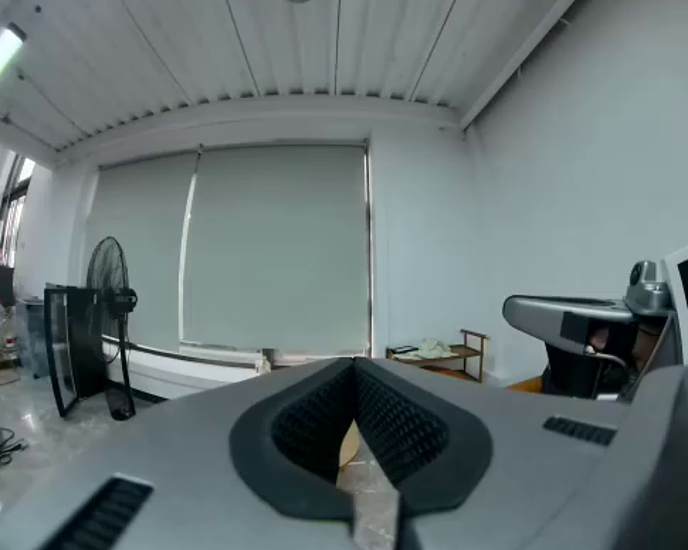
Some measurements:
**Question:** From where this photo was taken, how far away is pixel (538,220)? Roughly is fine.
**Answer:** 131 cm

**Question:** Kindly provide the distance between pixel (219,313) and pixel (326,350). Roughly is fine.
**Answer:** 114 cm

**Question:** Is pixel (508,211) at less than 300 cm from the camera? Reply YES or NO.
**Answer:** YES

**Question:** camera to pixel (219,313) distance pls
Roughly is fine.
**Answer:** 204 cm

